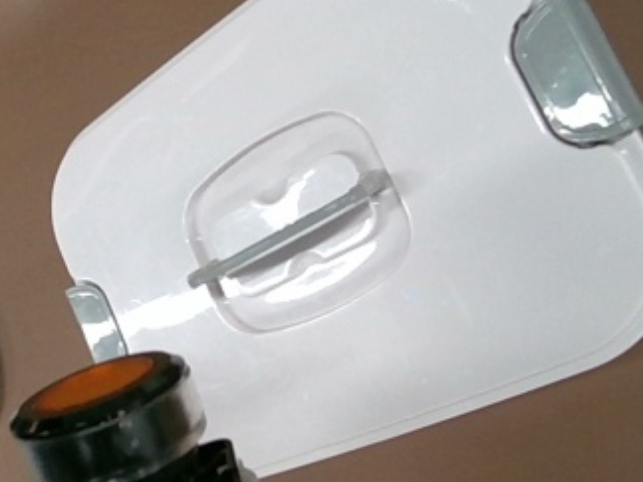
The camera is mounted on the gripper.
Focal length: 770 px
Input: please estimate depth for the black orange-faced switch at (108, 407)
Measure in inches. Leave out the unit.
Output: 5.0
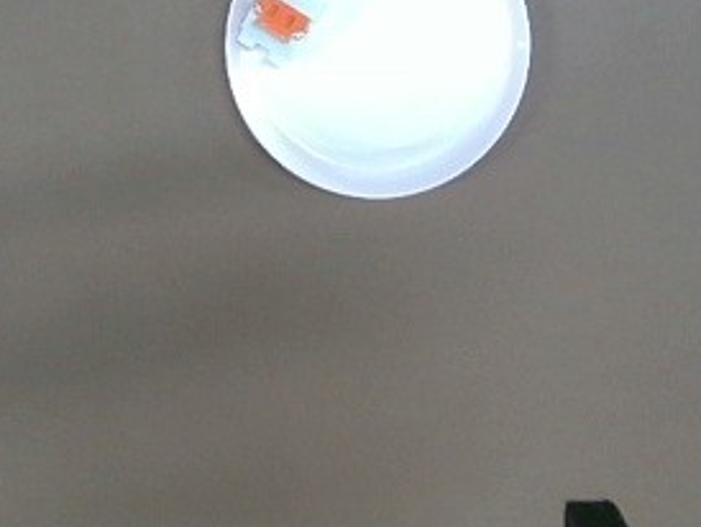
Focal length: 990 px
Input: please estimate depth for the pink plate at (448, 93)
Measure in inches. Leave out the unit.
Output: 23.8
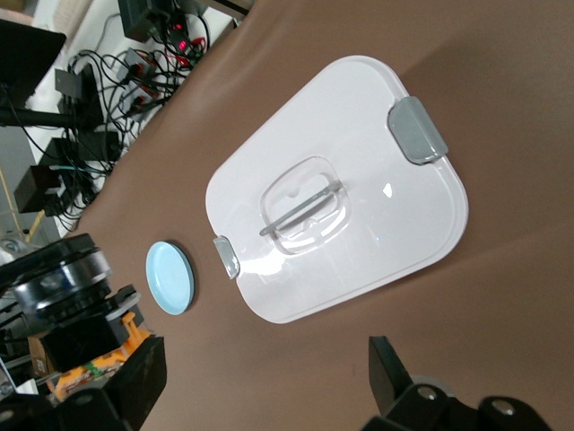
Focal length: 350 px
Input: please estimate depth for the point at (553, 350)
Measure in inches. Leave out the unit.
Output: 16.2
